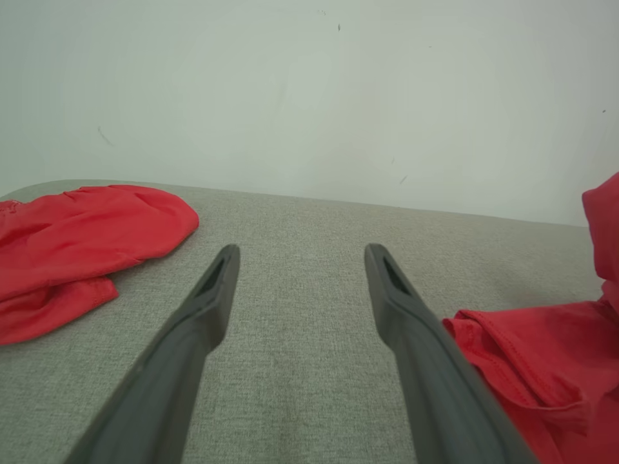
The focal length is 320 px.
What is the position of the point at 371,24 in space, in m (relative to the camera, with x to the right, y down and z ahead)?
(0.101, -0.337, 0.507)

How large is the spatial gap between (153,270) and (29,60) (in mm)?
514

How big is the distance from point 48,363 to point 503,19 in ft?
2.423

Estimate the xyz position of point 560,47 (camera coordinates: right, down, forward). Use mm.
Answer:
(444, -327, 545)

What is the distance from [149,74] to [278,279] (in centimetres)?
46.0

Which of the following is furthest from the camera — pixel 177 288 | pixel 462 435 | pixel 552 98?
pixel 552 98

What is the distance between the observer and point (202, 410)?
16.5 centimetres

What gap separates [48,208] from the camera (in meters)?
0.267

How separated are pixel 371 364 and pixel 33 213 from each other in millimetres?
314

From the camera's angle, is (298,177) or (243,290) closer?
(243,290)

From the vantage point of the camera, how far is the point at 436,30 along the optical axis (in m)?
0.519

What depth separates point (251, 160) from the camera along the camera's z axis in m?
0.588

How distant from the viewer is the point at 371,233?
1.198 feet

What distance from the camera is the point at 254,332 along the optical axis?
0.699 feet

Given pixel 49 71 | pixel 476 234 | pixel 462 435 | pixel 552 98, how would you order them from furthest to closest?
pixel 552 98
pixel 49 71
pixel 476 234
pixel 462 435

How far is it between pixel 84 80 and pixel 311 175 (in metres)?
0.427

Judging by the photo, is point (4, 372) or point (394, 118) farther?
point (394, 118)

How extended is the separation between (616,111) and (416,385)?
0.839m

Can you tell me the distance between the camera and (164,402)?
57 mm

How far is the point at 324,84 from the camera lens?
54.2 centimetres

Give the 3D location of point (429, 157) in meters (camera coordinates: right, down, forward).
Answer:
(0.236, -0.147, 0.618)

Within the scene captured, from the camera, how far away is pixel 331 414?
0.572 feet

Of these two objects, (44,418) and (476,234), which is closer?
(44,418)
